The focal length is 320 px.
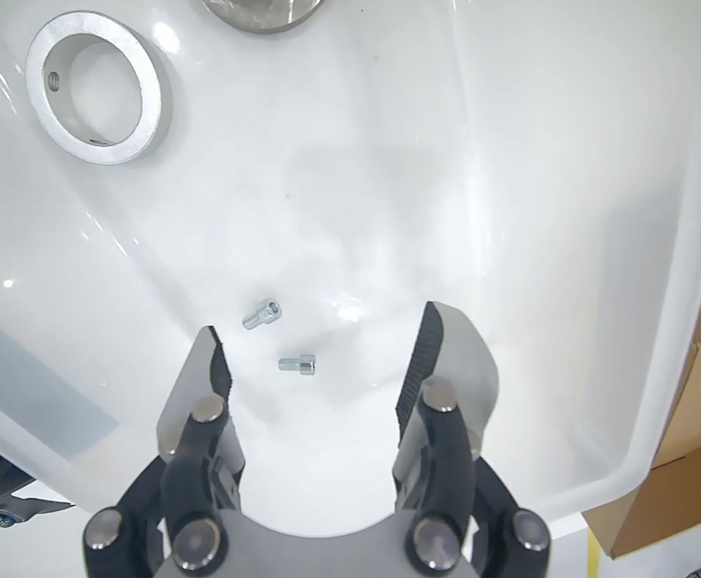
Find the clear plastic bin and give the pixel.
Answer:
[647, 331]

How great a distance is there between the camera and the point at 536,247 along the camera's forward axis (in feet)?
0.599

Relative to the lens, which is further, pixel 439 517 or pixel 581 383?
pixel 581 383

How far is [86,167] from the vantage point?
0.133 m

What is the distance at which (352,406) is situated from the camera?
0.227m

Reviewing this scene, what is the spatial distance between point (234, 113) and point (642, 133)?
0.643 feet

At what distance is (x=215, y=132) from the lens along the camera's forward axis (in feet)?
0.443

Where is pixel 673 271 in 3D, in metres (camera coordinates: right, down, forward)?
(0.203, -0.011, 0.198)

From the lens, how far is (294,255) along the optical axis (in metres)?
0.167

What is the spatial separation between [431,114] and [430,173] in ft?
0.083

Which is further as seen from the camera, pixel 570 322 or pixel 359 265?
pixel 570 322

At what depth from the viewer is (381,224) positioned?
16.5 centimetres

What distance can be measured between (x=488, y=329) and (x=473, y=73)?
14.2cm

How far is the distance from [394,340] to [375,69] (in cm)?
14.3

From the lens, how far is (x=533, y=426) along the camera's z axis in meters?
0.264

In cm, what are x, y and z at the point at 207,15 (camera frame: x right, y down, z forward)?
(-5.3, -10.2, 11.5)

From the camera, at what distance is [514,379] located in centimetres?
23.4

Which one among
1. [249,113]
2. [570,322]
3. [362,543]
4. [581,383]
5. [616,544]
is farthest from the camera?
[616,544]

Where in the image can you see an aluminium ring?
(94, 94)
